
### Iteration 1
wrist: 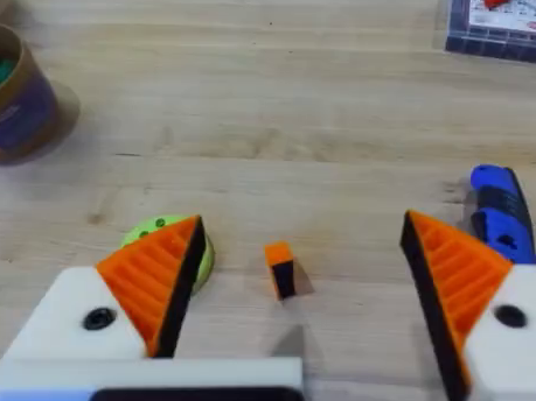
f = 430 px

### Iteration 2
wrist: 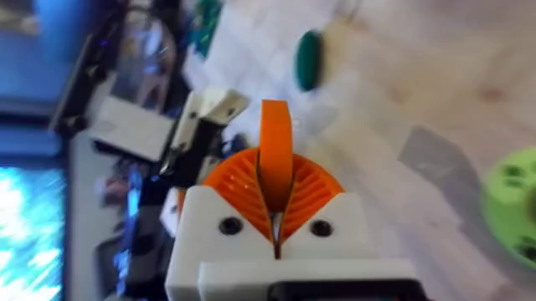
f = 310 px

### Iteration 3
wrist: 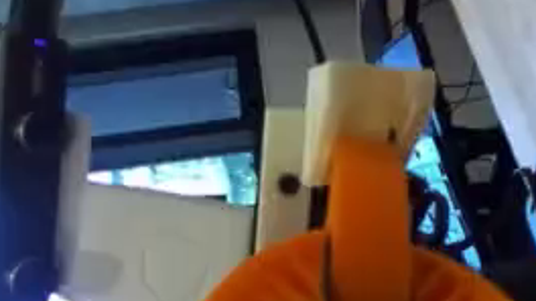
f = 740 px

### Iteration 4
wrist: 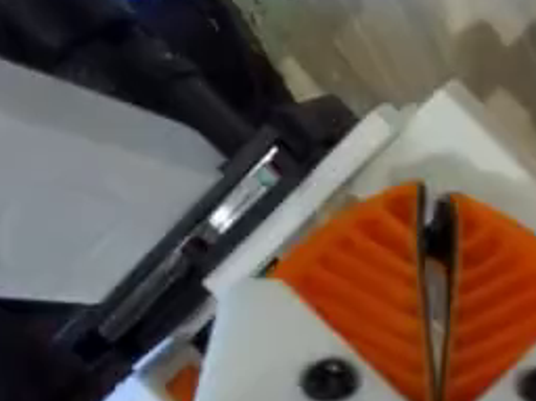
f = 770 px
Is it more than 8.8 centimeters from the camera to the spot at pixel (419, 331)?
yes
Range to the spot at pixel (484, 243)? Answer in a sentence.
I'd estimate 17.1 centimeters.
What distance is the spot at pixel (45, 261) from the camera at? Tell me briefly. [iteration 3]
33.6 centimeters from the camera.
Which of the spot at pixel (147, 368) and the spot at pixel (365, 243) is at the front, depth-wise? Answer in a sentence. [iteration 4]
The spot at pixel (365, 243) sits closer.
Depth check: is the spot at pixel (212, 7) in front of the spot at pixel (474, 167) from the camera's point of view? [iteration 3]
no
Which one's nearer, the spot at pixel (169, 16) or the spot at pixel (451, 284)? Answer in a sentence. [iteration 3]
The spot at pixel (451, 284) is nearer the lens.
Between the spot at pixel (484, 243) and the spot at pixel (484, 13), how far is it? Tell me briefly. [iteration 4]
Best guess: 20.2 centimeters.
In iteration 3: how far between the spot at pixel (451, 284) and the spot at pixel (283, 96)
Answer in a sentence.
My estimate is 309.0 centimeters.
